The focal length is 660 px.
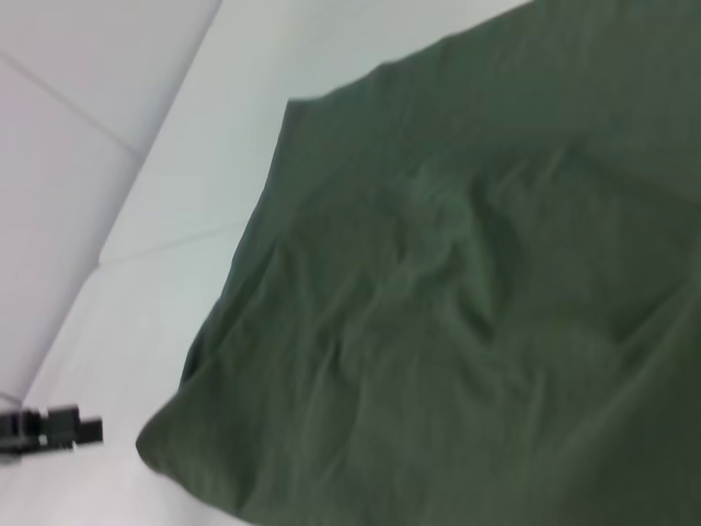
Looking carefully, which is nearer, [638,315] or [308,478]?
[638,315]

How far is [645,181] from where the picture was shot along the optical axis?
369 mm

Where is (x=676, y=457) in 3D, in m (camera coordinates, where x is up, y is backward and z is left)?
(-0.081, -0.284, -0.135)

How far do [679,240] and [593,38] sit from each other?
0.189m

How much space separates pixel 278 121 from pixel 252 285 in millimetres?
242

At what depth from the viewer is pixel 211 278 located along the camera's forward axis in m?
0.668

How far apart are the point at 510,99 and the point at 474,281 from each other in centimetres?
15.3

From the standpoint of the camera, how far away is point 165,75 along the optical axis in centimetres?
107.3

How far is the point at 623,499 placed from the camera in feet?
0.950

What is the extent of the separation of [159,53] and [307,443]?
82.8cm

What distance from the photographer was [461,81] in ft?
1.770

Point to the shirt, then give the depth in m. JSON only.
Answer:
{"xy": [459, 329], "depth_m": 0.404}

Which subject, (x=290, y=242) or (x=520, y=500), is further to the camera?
(x=290, y=242)

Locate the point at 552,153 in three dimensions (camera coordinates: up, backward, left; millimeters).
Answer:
(72, -429, -125)

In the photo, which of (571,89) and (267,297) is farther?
(267,297)

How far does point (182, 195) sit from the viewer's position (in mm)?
836

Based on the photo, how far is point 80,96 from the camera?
3.201 feet

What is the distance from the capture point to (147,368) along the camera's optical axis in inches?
26.29
